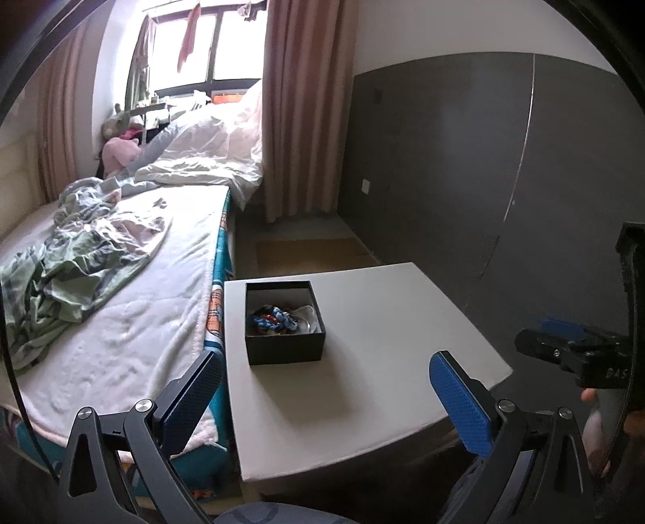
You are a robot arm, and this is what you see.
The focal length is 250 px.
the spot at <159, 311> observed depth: 370mm
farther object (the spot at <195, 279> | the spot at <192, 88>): the spot at <192, 88>
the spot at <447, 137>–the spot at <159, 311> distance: 1108mm
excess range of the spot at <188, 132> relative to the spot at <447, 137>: 474mm
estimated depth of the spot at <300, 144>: 1522mm
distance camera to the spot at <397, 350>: 370mm
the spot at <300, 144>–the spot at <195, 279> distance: 1418mm
